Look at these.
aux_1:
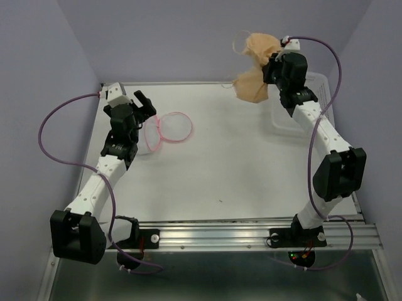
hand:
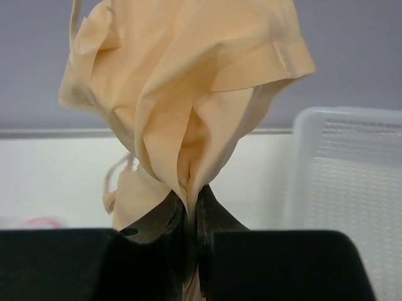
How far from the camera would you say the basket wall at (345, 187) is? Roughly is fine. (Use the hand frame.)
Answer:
421 mm
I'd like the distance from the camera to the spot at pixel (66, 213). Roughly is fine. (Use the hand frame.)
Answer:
489 mm
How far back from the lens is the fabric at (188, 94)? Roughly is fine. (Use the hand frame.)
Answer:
109 mm
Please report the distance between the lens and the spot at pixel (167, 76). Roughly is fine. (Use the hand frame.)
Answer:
101 mm
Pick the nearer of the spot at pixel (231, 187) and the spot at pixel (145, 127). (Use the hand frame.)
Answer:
The spot at pixel (145, 127)
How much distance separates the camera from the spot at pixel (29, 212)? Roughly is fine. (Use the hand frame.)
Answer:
504 mm
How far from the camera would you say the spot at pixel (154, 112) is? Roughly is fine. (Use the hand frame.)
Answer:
108 mm
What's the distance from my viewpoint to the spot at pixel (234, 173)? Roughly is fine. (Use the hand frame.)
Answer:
474 mm
